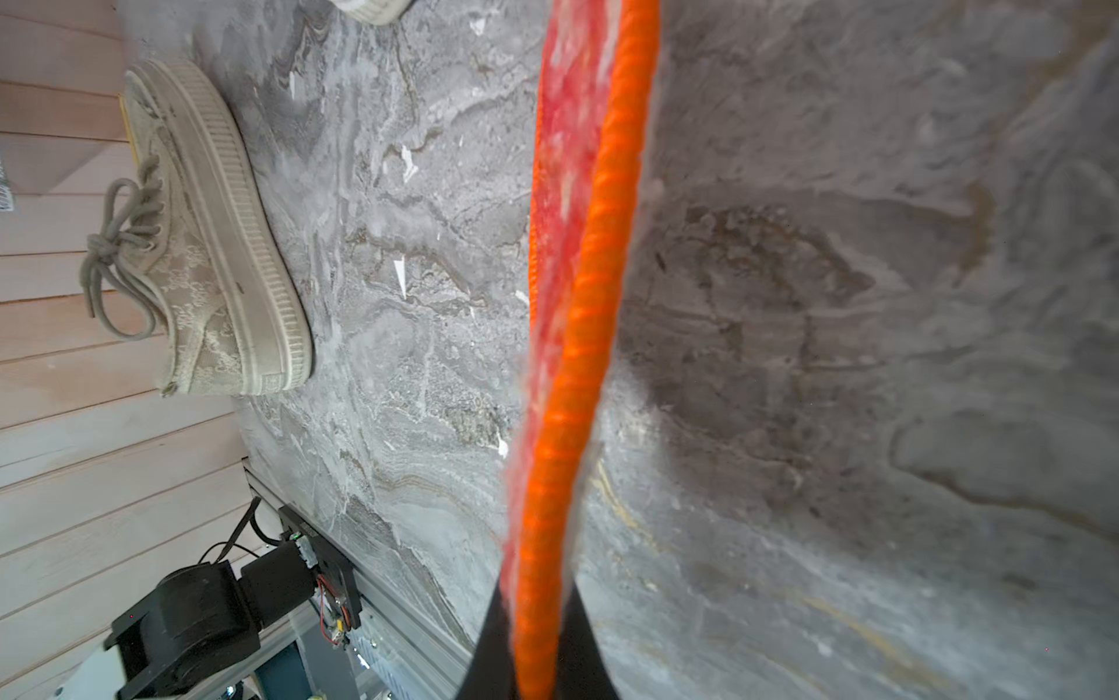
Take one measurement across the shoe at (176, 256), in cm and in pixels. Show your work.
Real size ~ 22.7 cm
Edge pixels: (124, 110), (225, 394)
Apparent size = sqrt((225 - 124)**2 + (394 - 110)**2) = 301 px
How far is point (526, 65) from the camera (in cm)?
12.2
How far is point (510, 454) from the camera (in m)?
0.174
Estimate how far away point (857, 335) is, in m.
0.085
